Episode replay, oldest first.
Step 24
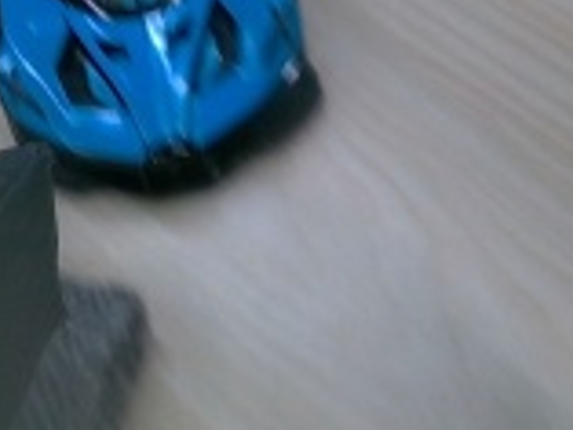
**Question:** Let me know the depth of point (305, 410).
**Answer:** 0.147 m

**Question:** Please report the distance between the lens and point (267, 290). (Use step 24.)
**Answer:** 0.158 m

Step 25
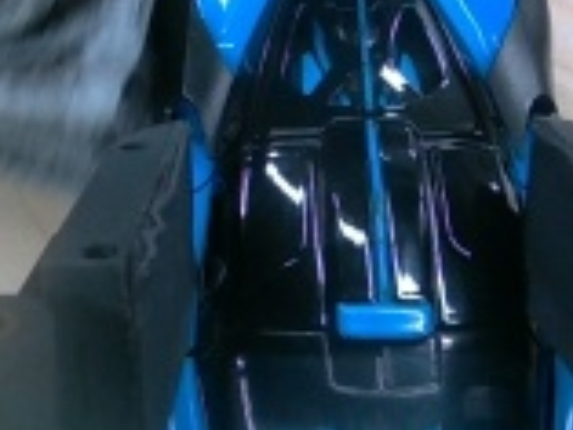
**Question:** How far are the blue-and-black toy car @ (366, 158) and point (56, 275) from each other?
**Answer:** 0.041 m

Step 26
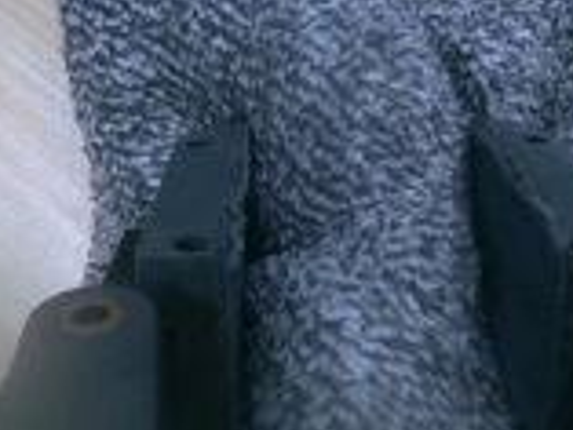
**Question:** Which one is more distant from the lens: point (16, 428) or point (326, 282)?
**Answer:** point (326, 282)

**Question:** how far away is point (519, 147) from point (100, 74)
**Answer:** 0.052 m

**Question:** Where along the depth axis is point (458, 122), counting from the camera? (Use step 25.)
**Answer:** 0.099 m

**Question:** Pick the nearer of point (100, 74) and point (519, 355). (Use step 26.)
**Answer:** point (519, 355)

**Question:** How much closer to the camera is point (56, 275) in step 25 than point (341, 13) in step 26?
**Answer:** 0.028 m

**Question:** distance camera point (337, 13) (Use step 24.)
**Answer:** 0.188 m

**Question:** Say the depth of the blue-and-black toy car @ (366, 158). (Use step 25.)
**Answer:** 0.094 m

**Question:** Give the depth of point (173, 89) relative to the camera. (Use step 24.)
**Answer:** 0.160 m

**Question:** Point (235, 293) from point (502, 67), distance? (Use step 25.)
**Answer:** 0.048 m

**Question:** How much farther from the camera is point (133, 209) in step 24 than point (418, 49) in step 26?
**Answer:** 0.073 m

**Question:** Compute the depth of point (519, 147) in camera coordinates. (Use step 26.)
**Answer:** 0.087 m

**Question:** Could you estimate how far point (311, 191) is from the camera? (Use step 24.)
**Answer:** 0.167 m

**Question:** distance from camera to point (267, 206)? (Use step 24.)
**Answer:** 0.166 m

